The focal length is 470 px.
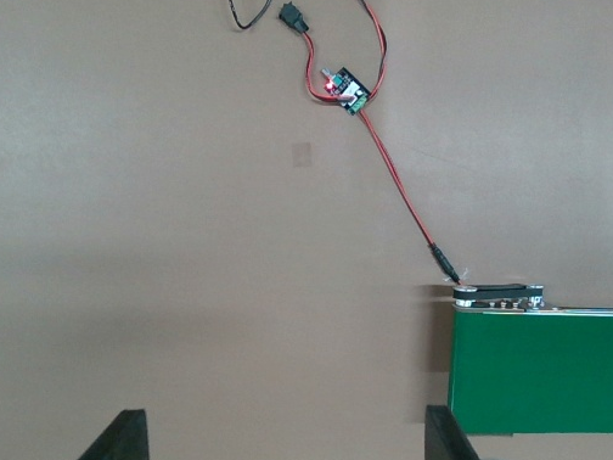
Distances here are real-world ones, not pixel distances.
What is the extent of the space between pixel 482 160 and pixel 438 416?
1.687ft

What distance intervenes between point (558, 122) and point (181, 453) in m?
0.652

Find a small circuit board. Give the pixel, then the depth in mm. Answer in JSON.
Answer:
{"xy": [347, 90], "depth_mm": 573}

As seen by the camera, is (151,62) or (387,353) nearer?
(151,62)

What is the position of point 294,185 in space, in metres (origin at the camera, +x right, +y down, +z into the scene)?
(-0.014, -0.055, 0.591)

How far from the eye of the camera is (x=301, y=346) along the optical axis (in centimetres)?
61.0

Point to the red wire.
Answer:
(398, 181)

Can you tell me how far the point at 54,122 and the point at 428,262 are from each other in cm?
49.4

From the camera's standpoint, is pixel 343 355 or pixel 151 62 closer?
pixel 151 62

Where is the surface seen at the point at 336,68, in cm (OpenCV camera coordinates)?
(3.7, -19.7, 57.9)

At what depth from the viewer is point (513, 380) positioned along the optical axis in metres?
0.551

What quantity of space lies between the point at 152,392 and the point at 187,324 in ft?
0.334

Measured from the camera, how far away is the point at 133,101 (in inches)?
22.66

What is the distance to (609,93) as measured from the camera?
0.593 m

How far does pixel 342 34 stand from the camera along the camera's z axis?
0.576 m

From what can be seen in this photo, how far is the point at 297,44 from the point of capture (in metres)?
0.576

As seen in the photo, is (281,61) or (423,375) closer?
(281,61)

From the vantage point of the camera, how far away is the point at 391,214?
59.9 cm

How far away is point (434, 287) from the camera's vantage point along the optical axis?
60.9 cm
